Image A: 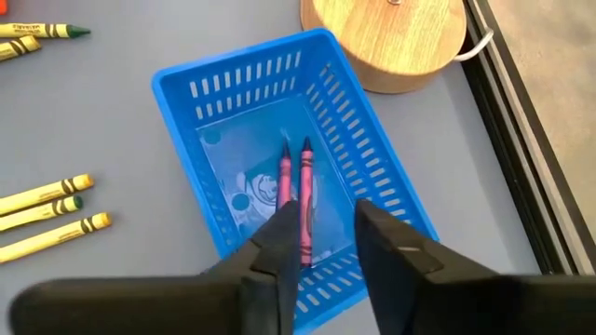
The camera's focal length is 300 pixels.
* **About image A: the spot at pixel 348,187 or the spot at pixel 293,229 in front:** the spot at pixel 293,229
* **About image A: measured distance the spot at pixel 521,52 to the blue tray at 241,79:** 1865 millimeters
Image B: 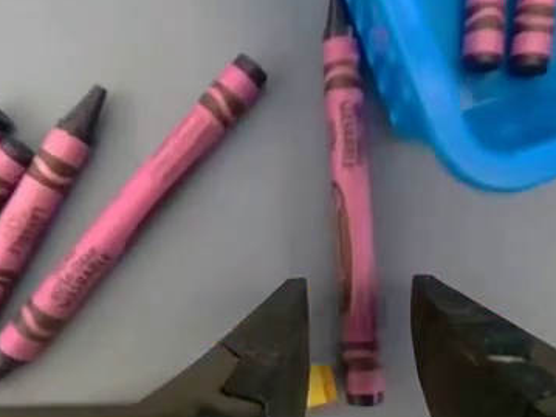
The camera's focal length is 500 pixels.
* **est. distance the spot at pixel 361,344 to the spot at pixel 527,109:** 65 millimeters
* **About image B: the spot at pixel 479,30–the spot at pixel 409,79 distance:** 58 millimeters
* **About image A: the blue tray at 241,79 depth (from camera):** 191 millimeters
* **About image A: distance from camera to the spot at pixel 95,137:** 198 millimeters
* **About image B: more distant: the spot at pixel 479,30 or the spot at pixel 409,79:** the spot at pixel 479,30
